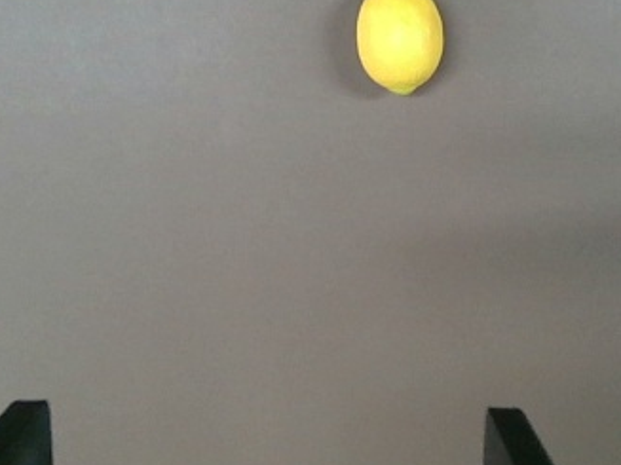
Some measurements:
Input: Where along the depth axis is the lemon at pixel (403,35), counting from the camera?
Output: The lemon at pixel (403,35) sits about 21.1 inches away.
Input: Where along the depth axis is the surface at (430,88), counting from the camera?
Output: The surface at (430,88) sits about 23.0 inches away.
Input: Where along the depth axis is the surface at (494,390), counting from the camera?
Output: The surface at (494,390) sits about 25.0 inches away.
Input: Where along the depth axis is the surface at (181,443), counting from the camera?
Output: The surface at (181,443) sits about 25.7 inches away.
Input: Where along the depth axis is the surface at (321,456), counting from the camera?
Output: The surface at (321,456) sits about 25.7 inches away.
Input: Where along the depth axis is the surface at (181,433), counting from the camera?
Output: The surface at (181,433) sits about 25.7 inches away.
